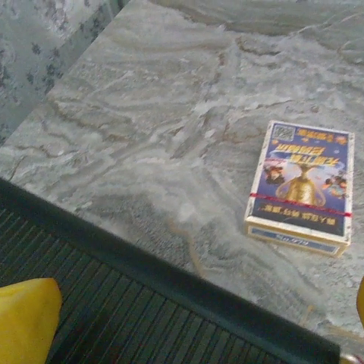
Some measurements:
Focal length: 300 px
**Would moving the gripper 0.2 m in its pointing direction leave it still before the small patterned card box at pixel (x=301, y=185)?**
No

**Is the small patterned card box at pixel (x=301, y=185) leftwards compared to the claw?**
No

